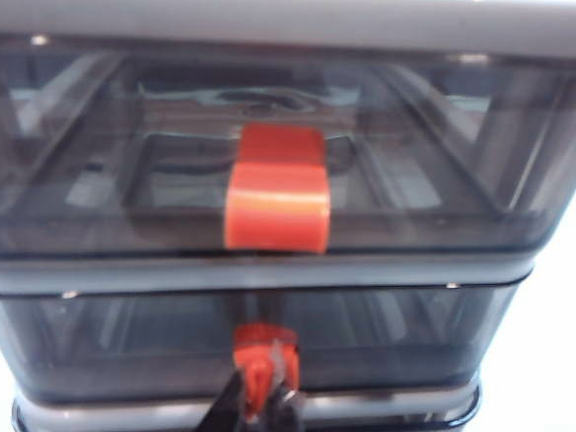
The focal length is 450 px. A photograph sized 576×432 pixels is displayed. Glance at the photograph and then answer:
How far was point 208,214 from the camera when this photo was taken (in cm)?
8.3

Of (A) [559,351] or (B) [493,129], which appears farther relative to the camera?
(A) [559,351]

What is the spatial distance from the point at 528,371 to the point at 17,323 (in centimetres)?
19.9

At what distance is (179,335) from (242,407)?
24 millimetres

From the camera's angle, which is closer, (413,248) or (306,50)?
(306,50)

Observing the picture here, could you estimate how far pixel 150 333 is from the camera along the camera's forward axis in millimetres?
100

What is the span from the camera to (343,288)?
0.318ft

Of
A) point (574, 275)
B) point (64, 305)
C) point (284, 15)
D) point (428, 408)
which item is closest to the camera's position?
point (284, 15)

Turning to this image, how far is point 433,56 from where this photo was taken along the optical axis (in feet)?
0.230

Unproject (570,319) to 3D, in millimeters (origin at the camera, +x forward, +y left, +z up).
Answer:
(226, -144, -53)

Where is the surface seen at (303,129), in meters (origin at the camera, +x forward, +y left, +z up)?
(0.080, -0.003, 0.016)

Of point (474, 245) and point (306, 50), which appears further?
point (474, 245)

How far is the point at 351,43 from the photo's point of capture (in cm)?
6.8

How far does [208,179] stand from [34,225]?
0.111ft

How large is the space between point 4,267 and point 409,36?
3.31 inches

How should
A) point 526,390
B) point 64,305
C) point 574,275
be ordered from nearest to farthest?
point 64,305
point 526,390
point 574,275

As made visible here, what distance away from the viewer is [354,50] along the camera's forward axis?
6.9 centimetres

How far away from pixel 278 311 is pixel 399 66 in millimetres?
57

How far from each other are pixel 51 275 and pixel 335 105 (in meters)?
0.064

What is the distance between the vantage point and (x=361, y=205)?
88 mm

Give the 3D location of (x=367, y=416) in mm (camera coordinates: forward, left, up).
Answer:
(120, -21, -54)

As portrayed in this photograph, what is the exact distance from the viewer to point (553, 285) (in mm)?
246

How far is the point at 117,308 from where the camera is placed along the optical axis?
0.310 ft
